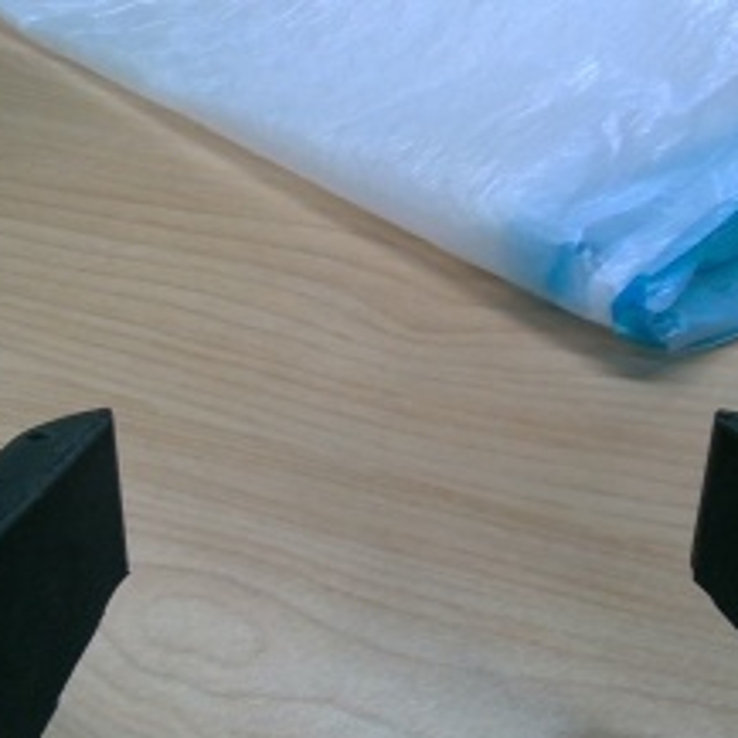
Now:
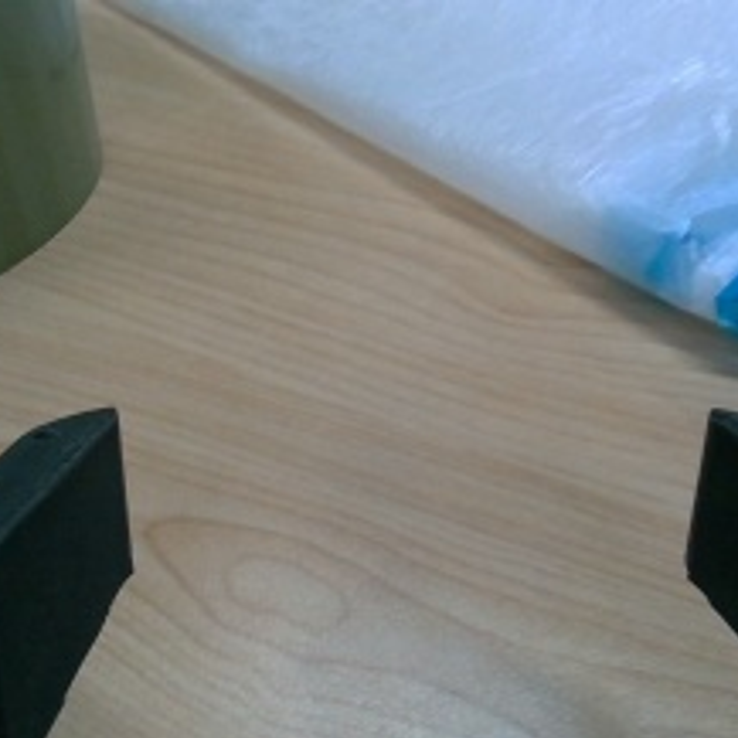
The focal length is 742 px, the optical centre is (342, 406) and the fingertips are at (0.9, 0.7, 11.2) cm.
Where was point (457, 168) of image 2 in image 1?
[364, 189]
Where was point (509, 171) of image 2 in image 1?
[413, 189]
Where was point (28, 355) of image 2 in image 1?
out of view
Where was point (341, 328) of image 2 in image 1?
[255, 356]
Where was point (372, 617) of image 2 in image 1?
[289, 647]
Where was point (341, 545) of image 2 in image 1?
[257, 577]
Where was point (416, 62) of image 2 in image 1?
[323, 81]
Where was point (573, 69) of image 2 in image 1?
[472, 78]
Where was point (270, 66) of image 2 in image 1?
[180, 94]
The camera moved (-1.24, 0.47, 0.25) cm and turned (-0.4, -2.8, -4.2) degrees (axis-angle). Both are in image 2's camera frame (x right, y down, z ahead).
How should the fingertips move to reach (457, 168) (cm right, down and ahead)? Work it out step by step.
Match in image 1: (364, 189)
Lens distortion: small
Corrected for the turn = (364, 189) rotated by (0.4, 2.8, 4.2) degrees = (417, 186)
Shift in x = 417 - 457 = -40 px
Pixels from centre = 417 - 342 = 75 px
Depth = (focal length × move right - pixels from centre × move ahead) / shift = (742 × (-1.24) - 75 × 0.25) / (-40) = (-920.08 - 18.75) / (-40) = -938.83 / (-40) = 23.5 cm
Right of the camera = (x - centre x) × depth / focal length = (457 - 342) × 23.5 / 742 = 3.6 cm
Down from the camera = (y - centre y) × depth / focal length = (168 - 406) × 23.5 / 742 = -7.5 cm
Offset = (right, down, depth) - fingertips = (3.6, -7.5, 23.5) - (0.9, 0.7, 11.2) = (2.7, -8.2, 12.3) cm
Is that point where the fingertips would close? no
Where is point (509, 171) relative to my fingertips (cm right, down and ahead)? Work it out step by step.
Match in image 1: (413, 189)
Lens distortion: small
Corrected for the turn = (413, 189) rotated by (0.4, 2.8, 4.2) degrees = (466, 189)
Shift in x = 466 - 509 = -43 px
Pixels from centre = 466 - 342 = 124 px
Depth = (focal length × move right - pixels from centre × move ahead) / shift = (742 × (-1.24) - 124 × 0.25) / (-43) = (-920.08 - 31) / (-43) = -951.08 / (-43) = 22.1 cm
Right of the camera = (x - centre x) × depth / focal length = (509 - 342) × 22.1 / 742 = 5.0 cm
Down from the camera = (y - centre y) × depth / focal length = (171 - 406) × 22.1 / 742 = -7.0 cm
Offset = (right, down, depth) - fingertips = (5.0, -7.0, 22.1) - (0.9, 0.7, 11.2) = (4.1, -7.7, 10.9) cm
Is that point where the fingertips would close? no
